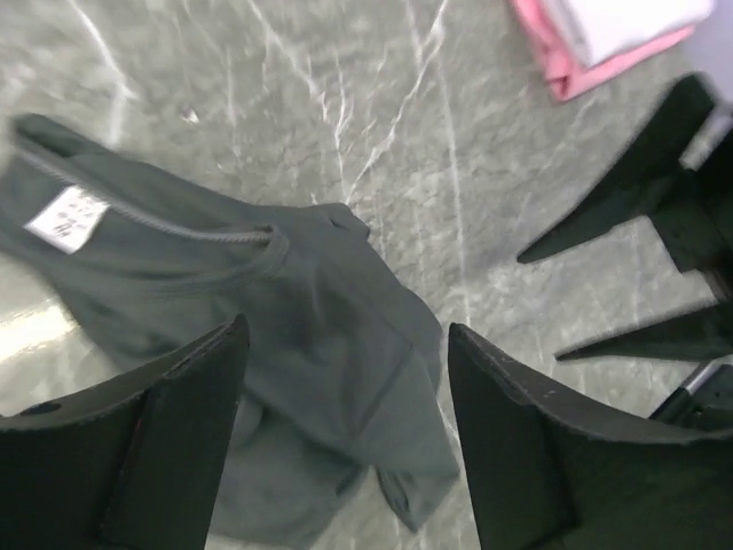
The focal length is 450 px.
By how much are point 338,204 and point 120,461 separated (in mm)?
270

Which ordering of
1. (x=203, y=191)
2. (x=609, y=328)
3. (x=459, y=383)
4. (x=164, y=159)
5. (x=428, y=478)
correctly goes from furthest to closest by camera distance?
1. (x=609, y=328)
2. (x=428, y=478)
3. (x=164, y=159)
4. (x=203, y=191)
5. (x=459, y=383)

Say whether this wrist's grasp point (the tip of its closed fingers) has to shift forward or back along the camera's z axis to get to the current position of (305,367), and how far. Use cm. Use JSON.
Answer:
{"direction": "forward", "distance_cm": 10.5}

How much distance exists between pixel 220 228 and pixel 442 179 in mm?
200

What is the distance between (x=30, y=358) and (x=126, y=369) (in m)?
0.06

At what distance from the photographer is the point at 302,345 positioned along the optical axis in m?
0.25

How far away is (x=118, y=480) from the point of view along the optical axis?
7.3cm

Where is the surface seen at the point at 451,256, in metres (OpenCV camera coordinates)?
(0.073, -0.018, 0.375)

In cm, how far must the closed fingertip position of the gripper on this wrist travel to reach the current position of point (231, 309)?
11.1

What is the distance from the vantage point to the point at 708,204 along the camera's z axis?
0.20 meters

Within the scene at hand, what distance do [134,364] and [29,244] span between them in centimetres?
8.1

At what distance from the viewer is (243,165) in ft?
1.01

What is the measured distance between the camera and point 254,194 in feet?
1.02

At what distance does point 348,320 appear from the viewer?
260 millimetres

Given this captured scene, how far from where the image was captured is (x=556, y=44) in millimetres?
419

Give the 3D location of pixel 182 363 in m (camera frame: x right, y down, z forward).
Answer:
(-0.042, 0.020, 0.102)

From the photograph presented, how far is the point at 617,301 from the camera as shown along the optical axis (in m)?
0.46

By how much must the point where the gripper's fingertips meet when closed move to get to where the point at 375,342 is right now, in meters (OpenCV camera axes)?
(0.012, 0.020, 0.117)

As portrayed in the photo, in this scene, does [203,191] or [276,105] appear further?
[276,105]

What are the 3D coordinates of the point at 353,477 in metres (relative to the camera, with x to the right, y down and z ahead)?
(-0.007, 0.123, 0.275)

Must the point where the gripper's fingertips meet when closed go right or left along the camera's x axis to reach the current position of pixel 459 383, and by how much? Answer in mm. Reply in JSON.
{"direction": "right", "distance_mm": 33}

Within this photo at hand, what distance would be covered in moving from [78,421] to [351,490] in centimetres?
23.9

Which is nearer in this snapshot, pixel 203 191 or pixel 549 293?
pixel 203 191

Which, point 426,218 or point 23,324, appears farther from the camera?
point 426,218

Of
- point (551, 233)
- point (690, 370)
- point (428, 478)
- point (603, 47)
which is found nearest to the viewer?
point (551, 233)

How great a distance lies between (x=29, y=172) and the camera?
9.50 inches

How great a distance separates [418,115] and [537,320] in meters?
0.21
